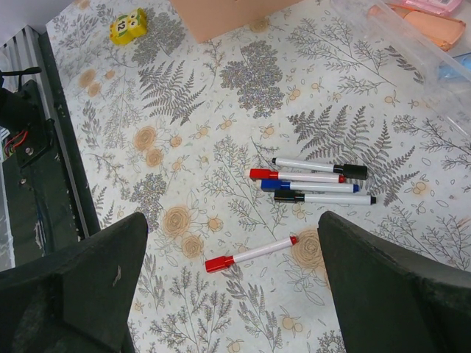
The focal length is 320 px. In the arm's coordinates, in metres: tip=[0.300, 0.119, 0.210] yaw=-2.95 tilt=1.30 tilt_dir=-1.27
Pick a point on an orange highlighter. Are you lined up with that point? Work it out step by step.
Orange highlighter: at (442, 29)
Going straight down, the gripper lands at: (308, 270)
Gap right in the picture ≈ 0.147 m
Gap up in the picture ≈ 0.181 m
Picture right, in the arm's axes = (cos(yaw), sin(yaw)) = (cos(-2.95), sin(-2.95)) = (-0.982, -0.190)
Picture up, in the arm's axes = (-sin(yaw), cos(yaw)) = (0.190, -0.982)
Move = gap right * picture right + gap up * picture up = 0.147 * (-0.982, -0.190) + 0.181 * (0.190, -0.982) = (-0.110, -0.206) m
Goal = tip + move = (0.300, 0.119) + (-0.110, -0.206) = (0.190, -0.087) m
Distance to move = sqrt((-0.110)^2 + (-0.206)^2) = 0.234 m
Lined up (within 0.02 m)? 0.234 >= 0.02, so no
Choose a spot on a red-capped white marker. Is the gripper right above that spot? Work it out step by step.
Red-capped white marker: at (221, 262)
Going straight down, the gripper lands at: (308, 270)
Gap right in the picture ≈ -0.093 m
Gap up in the picture ≈ 0.013 m
Picture right, in the arm's axes = (cos(yaw), sin(yaw)) = (cos(-2.95), sin(-2.95)) = (-0.982, -0.190)
Picture up, in the arm's axes = (-sin(yaw), cos(yaw)) = (0.190, -0.982)
Move = gap right * picture right + gap up * picture up = -0.093 * (-0.982, -0.190) + 0.013 * (0.190, -0.982) = (0.094, 0.005) m
Goal = tip + move = (0.300, 0.119) + (0.094, 0.005) = (0.394, 0.124) m
Distance to move = sqrt(0.094^2 + 0.005^2) = 0.094 m
Lined up (within 0.02 m)? 0.094 >= 0.02, so no
